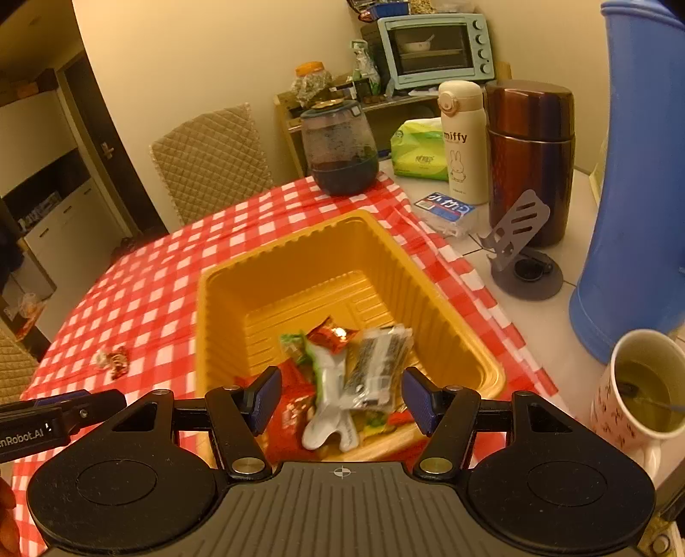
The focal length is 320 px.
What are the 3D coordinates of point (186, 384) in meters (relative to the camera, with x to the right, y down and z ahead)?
(-0.175, 0.100, 0.325)

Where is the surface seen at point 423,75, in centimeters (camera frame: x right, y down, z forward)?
(30.3, -80.6, 94.2)

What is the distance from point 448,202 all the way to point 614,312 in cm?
26.8

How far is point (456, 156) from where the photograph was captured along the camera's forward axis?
401 millimetres

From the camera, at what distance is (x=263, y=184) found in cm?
117.8

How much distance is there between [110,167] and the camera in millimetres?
2399

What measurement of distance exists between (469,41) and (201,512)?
1383mm

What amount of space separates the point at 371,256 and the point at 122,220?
3.274 m

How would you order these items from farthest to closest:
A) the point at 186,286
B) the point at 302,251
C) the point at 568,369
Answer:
the point at 186,286 → the point at 302,251 → the point at 568,369

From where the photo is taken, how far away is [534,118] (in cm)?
25.0

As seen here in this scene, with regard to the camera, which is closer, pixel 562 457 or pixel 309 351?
pixel 562 457

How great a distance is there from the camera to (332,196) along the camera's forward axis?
562mm

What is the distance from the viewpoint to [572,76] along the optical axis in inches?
23.67

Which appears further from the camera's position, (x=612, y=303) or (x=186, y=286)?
(x=186, y=286)

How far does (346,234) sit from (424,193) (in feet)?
0.691

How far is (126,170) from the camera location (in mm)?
2472

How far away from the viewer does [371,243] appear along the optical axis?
0.344m

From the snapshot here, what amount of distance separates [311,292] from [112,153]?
127.85 inches

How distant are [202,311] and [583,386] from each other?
0.369 meters

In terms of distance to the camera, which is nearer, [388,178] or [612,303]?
[612,303]

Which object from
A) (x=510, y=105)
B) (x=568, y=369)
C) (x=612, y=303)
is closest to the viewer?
(x=612, y=303)

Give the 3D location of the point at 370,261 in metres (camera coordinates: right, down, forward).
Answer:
(0.033, -0.038, 0.358)

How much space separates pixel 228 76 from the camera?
1.053 m
